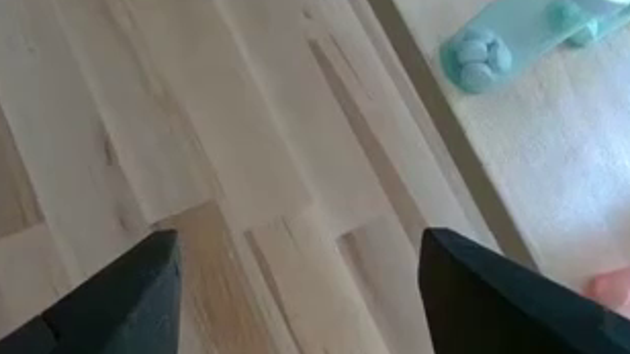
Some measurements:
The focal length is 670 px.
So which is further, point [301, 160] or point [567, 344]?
point [301, 160]
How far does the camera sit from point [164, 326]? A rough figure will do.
around 90 millimeters
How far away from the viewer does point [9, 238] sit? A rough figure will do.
around 291 millimeters
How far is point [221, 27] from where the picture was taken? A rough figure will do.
around 376 millimeters
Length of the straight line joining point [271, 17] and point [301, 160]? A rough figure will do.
around 91 millimeters
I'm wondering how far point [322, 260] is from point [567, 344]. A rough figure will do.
around 289 millimeters
